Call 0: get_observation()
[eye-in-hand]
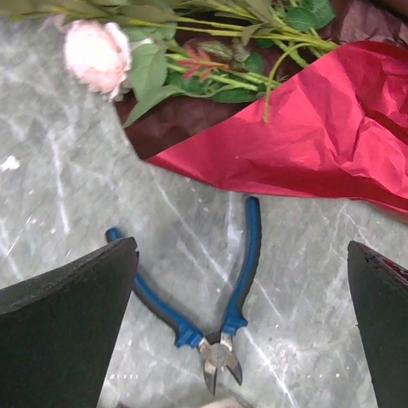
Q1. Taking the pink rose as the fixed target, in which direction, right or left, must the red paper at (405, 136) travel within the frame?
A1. left

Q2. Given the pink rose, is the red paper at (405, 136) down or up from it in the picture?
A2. down

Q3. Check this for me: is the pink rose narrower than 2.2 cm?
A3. no

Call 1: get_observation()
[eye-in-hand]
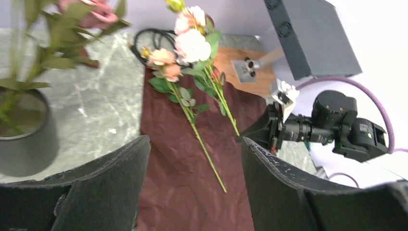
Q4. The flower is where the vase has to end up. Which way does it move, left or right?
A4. right

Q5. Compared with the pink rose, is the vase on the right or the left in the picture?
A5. left

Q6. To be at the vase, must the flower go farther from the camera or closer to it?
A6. closer

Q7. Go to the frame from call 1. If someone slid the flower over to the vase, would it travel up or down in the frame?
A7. down

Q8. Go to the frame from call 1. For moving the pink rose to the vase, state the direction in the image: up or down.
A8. down

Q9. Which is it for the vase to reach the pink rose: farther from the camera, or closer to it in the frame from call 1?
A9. farther

